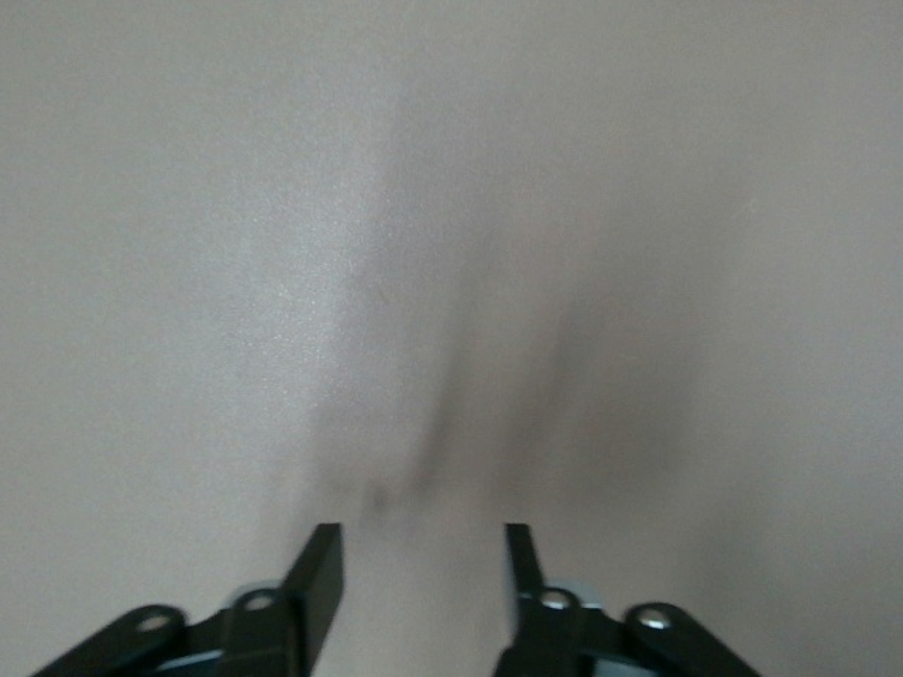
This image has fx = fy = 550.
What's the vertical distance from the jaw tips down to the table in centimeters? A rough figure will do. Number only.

3

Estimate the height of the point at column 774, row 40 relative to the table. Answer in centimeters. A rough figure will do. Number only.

0

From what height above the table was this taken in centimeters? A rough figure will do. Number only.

19

